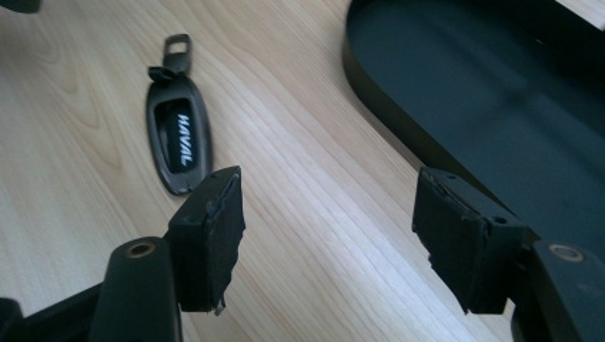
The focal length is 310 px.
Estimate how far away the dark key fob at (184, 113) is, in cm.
20.0
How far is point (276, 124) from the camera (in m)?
0.224
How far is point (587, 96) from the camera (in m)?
0.232
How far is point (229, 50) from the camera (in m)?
0.250
